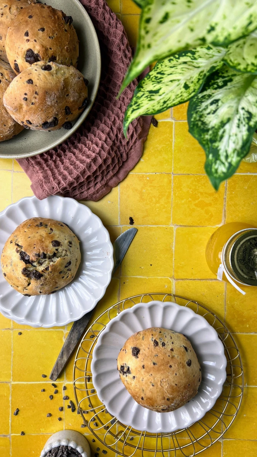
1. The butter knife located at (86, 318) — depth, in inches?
~24.9 in
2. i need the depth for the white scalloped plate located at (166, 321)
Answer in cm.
~61.1 cm
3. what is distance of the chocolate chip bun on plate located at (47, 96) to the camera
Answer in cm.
~52.4 cm
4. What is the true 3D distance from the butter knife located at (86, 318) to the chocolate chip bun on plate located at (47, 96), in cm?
~29.2 cm
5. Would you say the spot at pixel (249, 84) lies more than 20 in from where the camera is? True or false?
false
